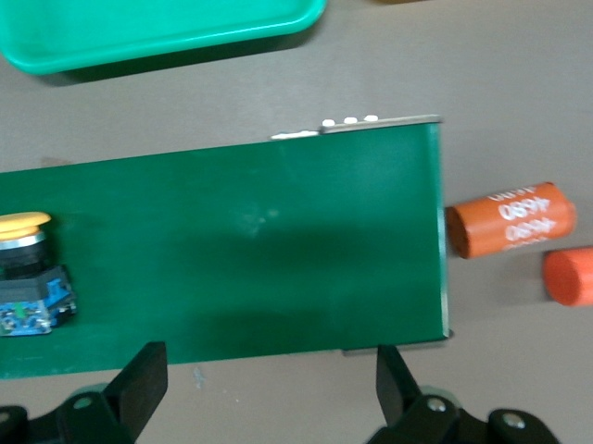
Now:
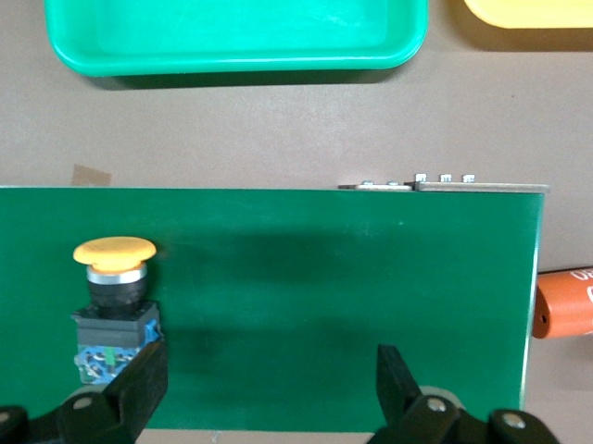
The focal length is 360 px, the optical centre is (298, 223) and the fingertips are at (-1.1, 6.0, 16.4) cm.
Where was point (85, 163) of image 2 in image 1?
[50, 154]
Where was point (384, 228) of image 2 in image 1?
[292, 172]
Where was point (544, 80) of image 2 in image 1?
[447, 25]
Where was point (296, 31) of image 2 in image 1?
[216, 11]
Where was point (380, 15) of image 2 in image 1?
out of view
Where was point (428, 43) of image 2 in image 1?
[336, 4]
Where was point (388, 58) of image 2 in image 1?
[296, 22]
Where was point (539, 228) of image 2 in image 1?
[438, 156]
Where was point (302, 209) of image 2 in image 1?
[211, 164]
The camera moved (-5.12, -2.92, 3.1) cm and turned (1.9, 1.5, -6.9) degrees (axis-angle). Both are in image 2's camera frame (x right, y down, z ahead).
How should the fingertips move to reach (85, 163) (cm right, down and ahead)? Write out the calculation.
In image 1: (50, 154)
Lens distortion: small
Without the rotation = (50, 154) rotated by (-1.9, -1.5, 6.9) degrees = (47, 135)
Parallax in x = 47 - 85 = -38 px
Pixels from centre = 47 - 298 = -251 px
Depth = (focal length × move right - pixels from centre × move ahead) / parallax = (360 × (-5.12) - (-251) × 3.1) / (-38) = (-1843.2 - (-778.1)) / (-38) = -1065.1 / (-38) = 28.0 cm
Right of the camera ≈ -16.8 cm
Down from the camera ≈ -4.7 cm
Offset = (right, down, depth) - fingertips = (-16.8, -4.7, 28.0) - (-1.1, 6.0, 16.4) = (-15.7, -10.7, 11.6) cm
Would the fingertips close on that exact spot? no
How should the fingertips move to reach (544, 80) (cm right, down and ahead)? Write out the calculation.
In image 1: (447, 25)
Lens distortion: small
Without the rotation = (447, 25) rotated by (-1.9, -1.5, 6.9) degrees = (455, 60)
Parallax in x = 455 - 544 = -89 px
Pixels from centre = 455 - 298 = 157 px
Depth = (focal length × move right - pixels from centre × move ahead) / parallax = (360 × (-5.12) - 157 × 3.1) / (-89) = (-1843.2 - 486.7) / (-89) = -2329.9 / (-89) = 26.2 cm
Right of the camera ≈ 18.1 cm
Down from the camera ≈ -10.5 cm
Offset = (right, down, depth) - fingertips = (18.1, -10.5, 26.2) - (-1.1, 6.0, 16.4) = (19.2, -16.5, 9.8) cm
Would the fingertips close on that exact spot? no
